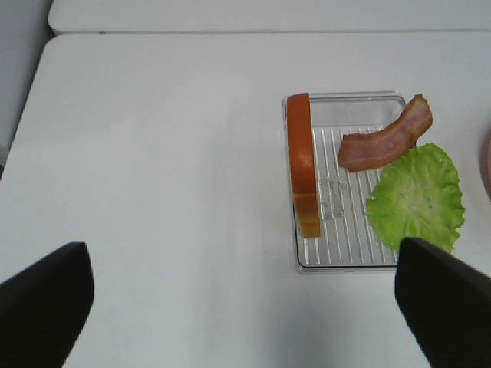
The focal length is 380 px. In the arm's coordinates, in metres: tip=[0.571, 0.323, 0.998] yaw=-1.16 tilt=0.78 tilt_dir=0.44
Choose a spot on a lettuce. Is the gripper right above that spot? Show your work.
Lettuce: at (415, 201)
Spot straight below the gripper: (242, 311)
Gap right in the image ≈ 0.171 m
Gap up in the image ≈ 0.104 m
Image right, in the arm's axes = (cos(yaw), sin(yaw)) = (cos(-1.16), sin(-1.16)) = (0.399, -0.917)
Image up, in the arm's axes = (-sin(yaw), cos(yaw)) = (0.917, 0.399)
Move = gap right × image right + gap up × image up = 0.171 × (0.399, -0.917) + 0.104 × (0.917, 0.399) = (0.164, -0.115) m
Goal = tip + move = (0.571, 0.323) + (0.164, -0.115) = (0.735, 0.208) m
Length of the move = √(0.164² + (-0.115)²) = 0.200 m
Lined up (within 0.02 m)? 0.200 ≥ 0.02, so no
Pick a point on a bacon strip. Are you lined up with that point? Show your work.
Bacon strip: at (374, 149)
Spot straight below the gripper: (242, 311)
Gap right in the image ≈ 0.148 m
Gap up in the image ≈ 0.175 m
Image right, in the arm's axes = (cos(yaw), sin(yaw)) = (cos(-1.16), sin(-1.16)) = (0.399, -0.917)
Image up, in the arm's axes = (-sin(yaw), cos(yaw)) = (0.917, 0.399)
Move = gap right × image right + gap up × image up = 0.148 × (0.399, -0.917) + 0.175 × (0.917, 0.399) = (0.220, -0.066) m
Goal = tip + move = (0.571, 0.323) + (0.220, -0.066) = (0.791, 0.257) m
Length of the move = √(0.220² + (-0.066)²) = 0.230 m
Lined up (within 0.02 m)? 0.230 ≥ 0.02, so no
